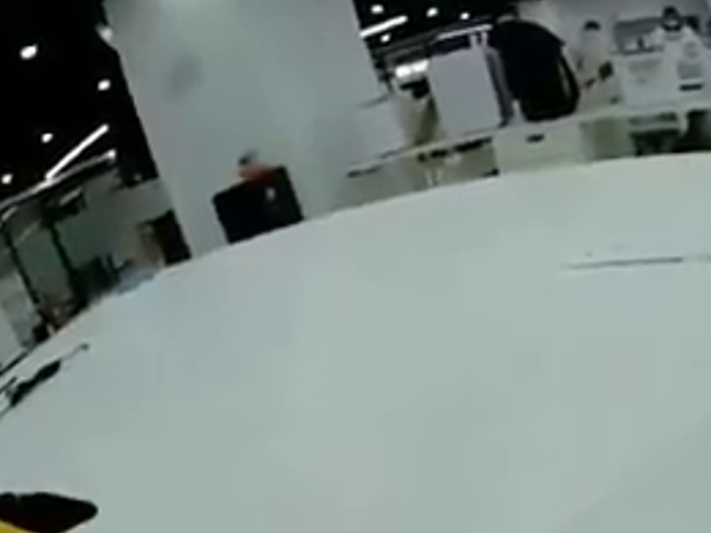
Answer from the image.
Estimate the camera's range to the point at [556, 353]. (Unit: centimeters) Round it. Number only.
38
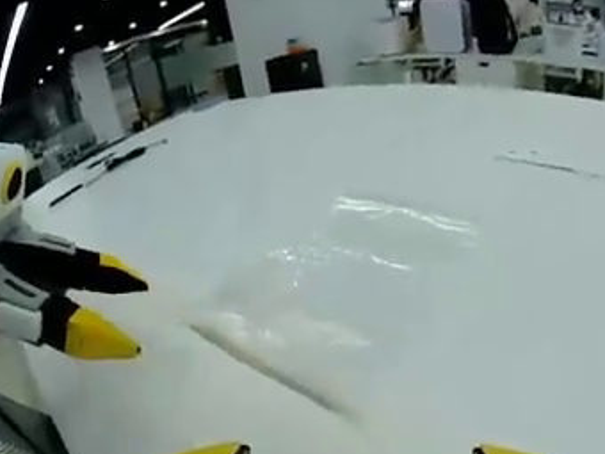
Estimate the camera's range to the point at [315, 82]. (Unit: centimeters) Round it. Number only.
245
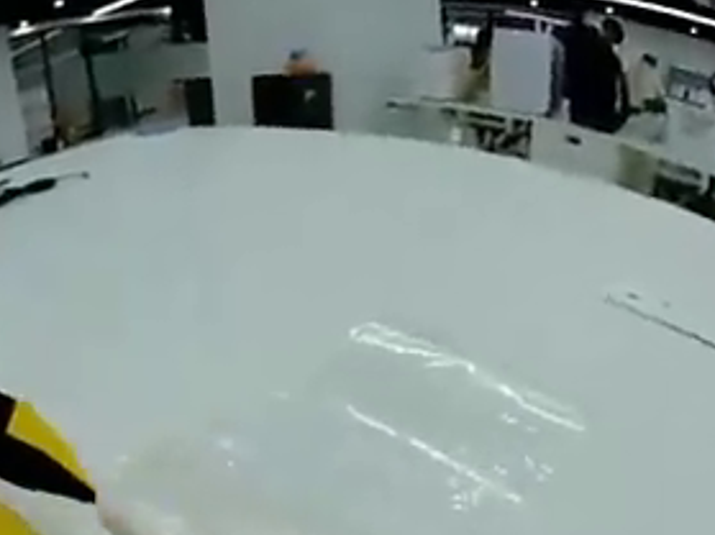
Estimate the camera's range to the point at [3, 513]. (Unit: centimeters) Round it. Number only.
14
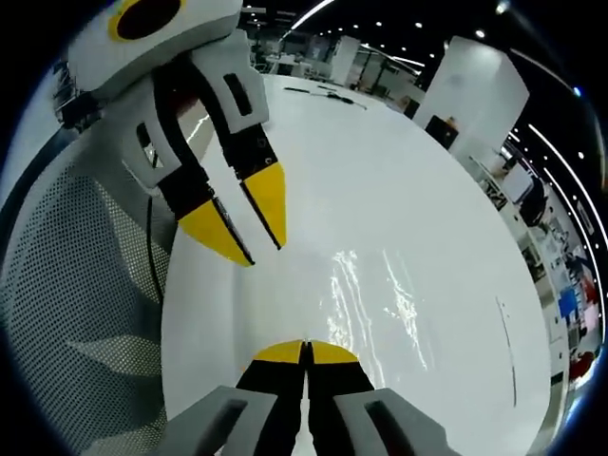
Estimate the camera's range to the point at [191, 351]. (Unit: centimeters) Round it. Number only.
14
